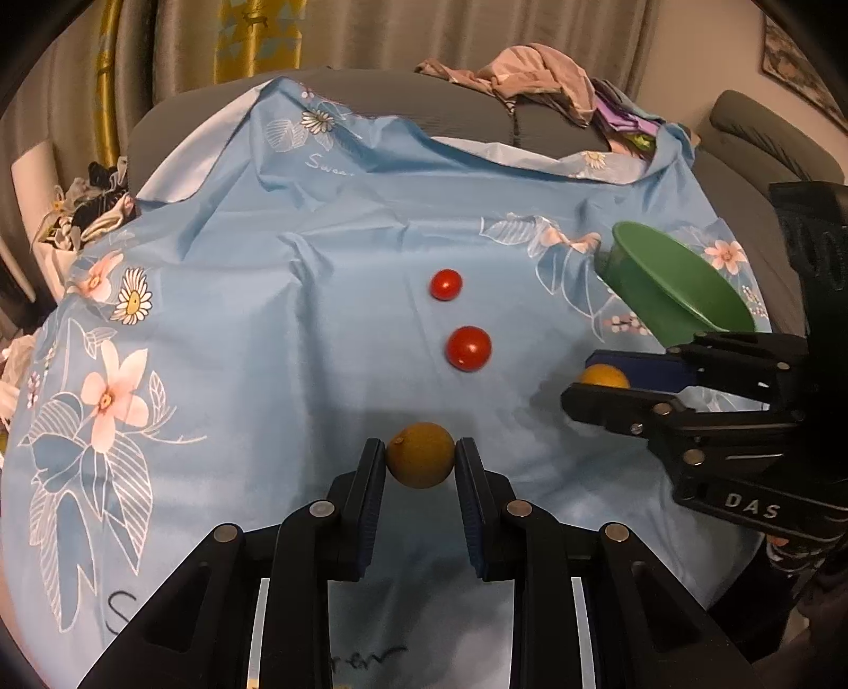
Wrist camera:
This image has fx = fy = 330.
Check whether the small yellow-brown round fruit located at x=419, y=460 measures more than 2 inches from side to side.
No.
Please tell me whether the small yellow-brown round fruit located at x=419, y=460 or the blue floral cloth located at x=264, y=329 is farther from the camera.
Looks like the blue floral cloth.
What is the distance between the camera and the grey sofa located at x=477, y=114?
Somewhere near 49.0 centimetres.
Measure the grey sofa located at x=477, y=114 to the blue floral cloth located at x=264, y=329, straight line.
It's about 58.3 centimetres.
